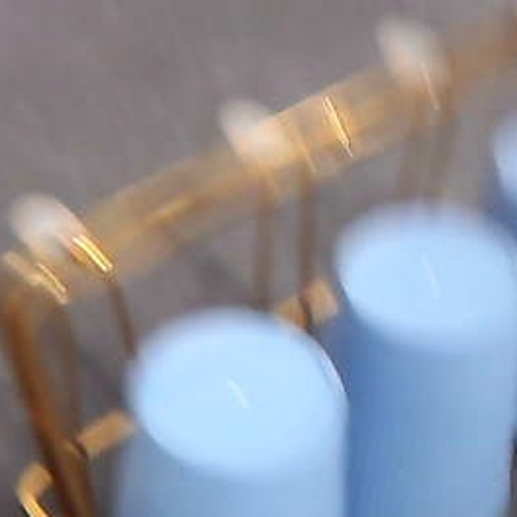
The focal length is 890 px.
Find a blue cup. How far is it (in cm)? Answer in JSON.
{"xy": [234, 455], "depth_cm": 22.4}
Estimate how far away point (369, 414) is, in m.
0.274
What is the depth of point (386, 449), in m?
0.279
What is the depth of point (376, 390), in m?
0.267
